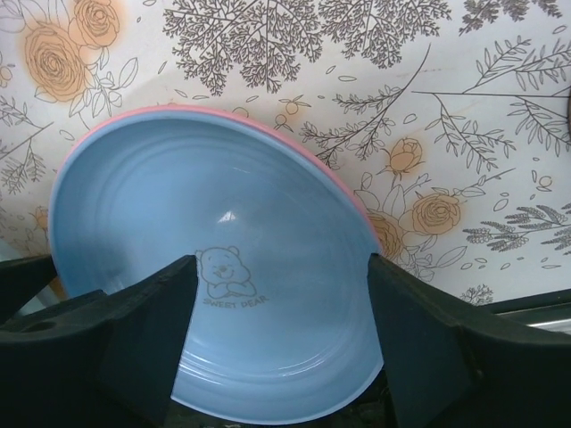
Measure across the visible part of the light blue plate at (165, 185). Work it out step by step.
Physical size ≈ 19.5 cm
Edge pixels: (95, 132), (359, 394)
Size in pixels = √((359 − 95)² + (394 − 132)²) = 372 px
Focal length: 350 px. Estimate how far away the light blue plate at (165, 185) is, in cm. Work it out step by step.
Depth = focal length × physical size ÷ size in pixels = 350 × 19.5 ÷ 372 = 18.3 cm
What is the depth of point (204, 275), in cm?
21.2
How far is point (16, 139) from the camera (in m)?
0.237
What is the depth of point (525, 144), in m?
0.177
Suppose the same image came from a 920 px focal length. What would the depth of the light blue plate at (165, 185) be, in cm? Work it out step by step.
Depth = focal length × physical size ÷ size in pixels = 920 × 19.5 ÷ 372 = 48.2 cm
